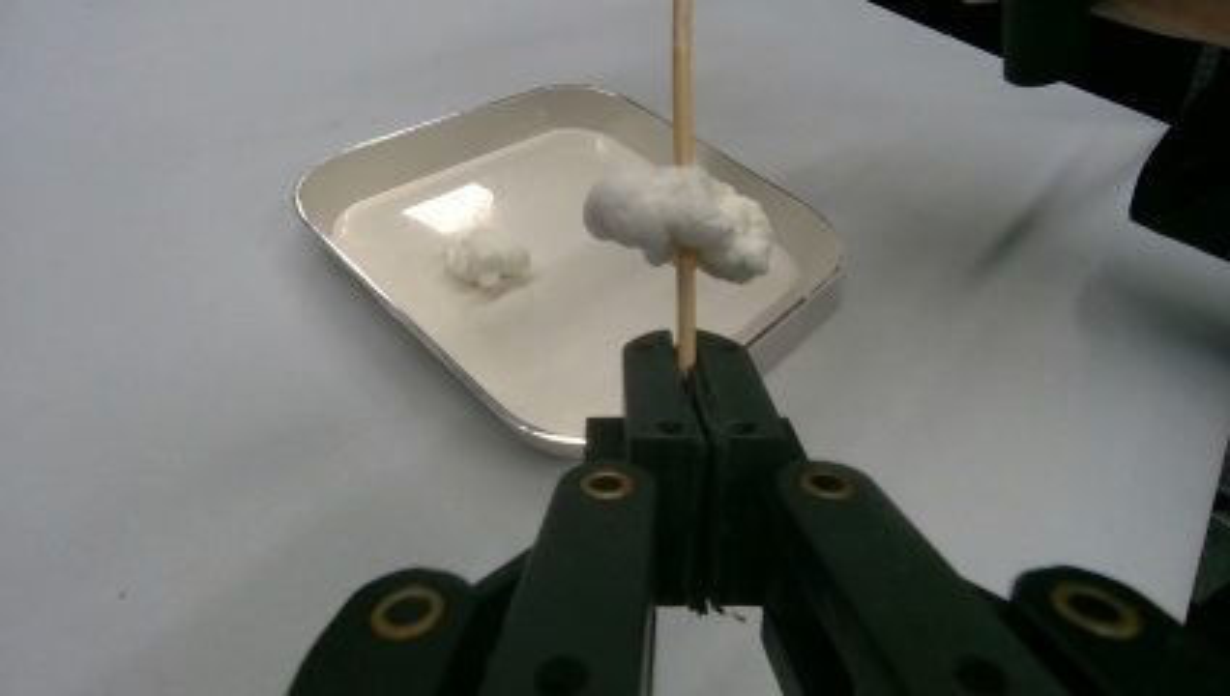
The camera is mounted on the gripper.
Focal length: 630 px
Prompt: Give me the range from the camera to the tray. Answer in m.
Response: 0.197

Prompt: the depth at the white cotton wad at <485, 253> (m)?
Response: 0.199

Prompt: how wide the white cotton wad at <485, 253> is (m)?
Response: 0.027

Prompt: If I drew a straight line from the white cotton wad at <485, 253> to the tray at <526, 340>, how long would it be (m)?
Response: 0.031

